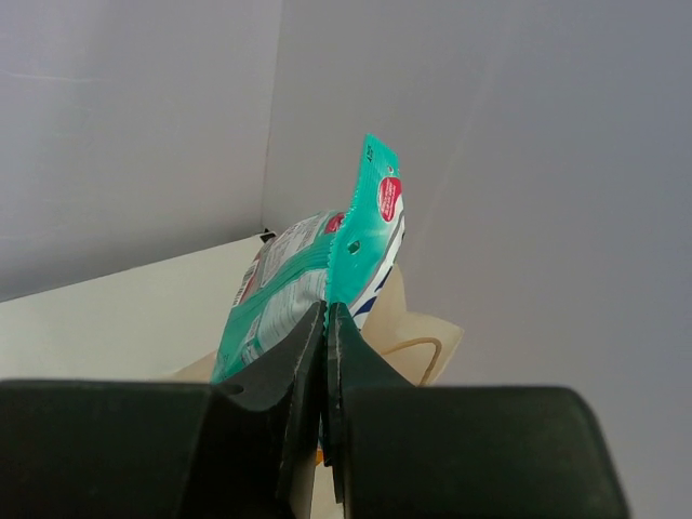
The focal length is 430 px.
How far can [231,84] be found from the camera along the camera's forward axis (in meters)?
0.693

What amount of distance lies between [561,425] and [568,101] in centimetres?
43.5

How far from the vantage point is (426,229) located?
56.9 centimetres

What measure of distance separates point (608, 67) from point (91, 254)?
2.604 ft

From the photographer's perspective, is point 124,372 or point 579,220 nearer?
point 579,220

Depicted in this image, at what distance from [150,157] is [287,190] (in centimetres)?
24.3

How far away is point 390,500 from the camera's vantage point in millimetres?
29

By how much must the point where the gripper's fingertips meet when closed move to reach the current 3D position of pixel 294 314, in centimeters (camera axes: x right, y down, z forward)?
(-1.4, 0.2, 1.6)

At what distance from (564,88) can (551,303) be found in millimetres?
215

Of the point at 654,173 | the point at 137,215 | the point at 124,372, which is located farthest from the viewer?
the point at 137,215

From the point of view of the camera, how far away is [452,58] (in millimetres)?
467

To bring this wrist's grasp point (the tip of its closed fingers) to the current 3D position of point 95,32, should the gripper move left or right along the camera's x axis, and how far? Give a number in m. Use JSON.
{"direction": "left", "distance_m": 0.318}

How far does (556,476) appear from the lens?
1.16 inches

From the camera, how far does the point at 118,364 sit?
0.626 m

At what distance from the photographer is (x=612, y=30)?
13.78 inches

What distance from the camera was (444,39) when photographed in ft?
1.537

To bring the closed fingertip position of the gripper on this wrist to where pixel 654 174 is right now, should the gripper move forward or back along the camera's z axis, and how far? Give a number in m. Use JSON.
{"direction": "forward", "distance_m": 0.202}

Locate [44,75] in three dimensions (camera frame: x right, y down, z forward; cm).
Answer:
(-38.8, -24.6, 53.9)

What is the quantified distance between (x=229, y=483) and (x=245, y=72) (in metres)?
0.754

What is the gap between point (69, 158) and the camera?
621 mm

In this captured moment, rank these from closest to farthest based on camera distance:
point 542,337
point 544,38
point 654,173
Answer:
point 654,173
point 544,38
point 542,337

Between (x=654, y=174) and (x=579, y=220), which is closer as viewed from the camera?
(x=654, y=174)

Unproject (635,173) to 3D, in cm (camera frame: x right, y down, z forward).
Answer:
(24.9, -8.0, 36.2)

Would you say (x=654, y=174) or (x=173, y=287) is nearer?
(x=654, y=174)

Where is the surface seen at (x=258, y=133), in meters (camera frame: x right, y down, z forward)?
(-0.162, -0.246, 0.785)

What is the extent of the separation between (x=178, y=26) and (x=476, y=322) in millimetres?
578

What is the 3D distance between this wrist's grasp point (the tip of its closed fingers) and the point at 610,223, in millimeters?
347
